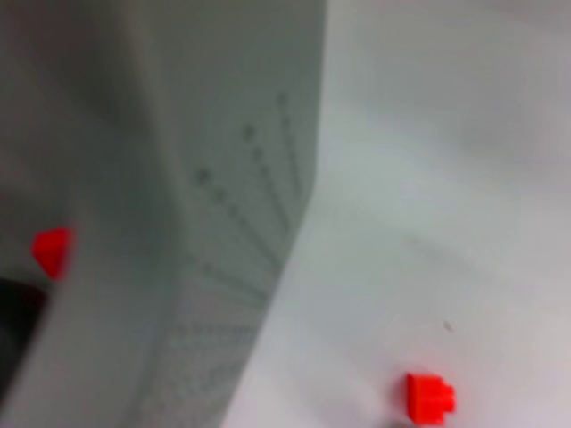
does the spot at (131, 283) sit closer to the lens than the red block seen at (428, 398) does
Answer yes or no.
Yes
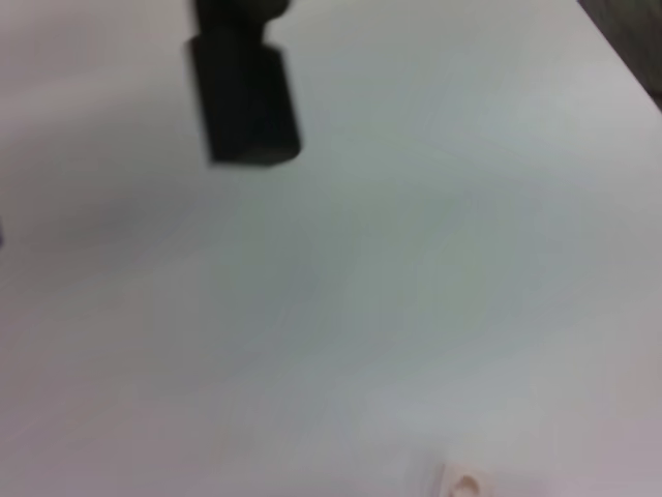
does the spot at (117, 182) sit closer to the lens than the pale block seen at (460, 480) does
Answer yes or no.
No
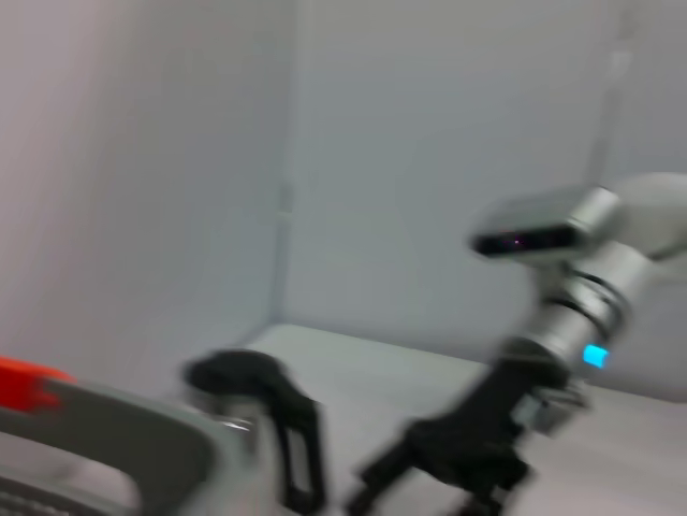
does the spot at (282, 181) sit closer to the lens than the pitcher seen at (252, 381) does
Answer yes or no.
No
